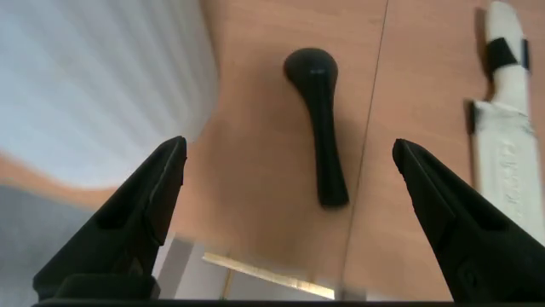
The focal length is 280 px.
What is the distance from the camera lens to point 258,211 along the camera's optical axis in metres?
0.21

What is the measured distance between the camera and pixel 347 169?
0.23 metres

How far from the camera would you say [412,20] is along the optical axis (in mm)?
319

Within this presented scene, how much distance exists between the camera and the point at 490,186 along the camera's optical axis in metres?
0.21

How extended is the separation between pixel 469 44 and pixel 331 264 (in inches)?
11.21

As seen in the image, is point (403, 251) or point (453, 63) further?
point (453, 63)

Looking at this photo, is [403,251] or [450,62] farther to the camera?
[450,62]

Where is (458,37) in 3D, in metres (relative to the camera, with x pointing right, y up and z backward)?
(0.211, 0.128, -0.308)

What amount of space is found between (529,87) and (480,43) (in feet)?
0.22

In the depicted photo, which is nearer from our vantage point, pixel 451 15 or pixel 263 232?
pixel 263 232

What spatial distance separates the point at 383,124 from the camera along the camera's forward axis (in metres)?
0.25

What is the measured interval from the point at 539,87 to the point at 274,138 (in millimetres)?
279

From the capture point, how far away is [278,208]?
0.21 meters

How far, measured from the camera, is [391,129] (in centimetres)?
25.1

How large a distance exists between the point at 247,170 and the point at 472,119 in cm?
20.3

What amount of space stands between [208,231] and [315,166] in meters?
0.10

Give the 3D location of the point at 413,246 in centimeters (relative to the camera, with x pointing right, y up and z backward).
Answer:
(10.7, -6.9, -20.5)

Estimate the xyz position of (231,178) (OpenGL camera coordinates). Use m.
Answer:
(-0.030, -0.020, -0.221)

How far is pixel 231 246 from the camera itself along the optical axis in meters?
0.20

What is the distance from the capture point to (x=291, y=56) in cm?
25.3

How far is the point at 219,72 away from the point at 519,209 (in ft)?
0.88
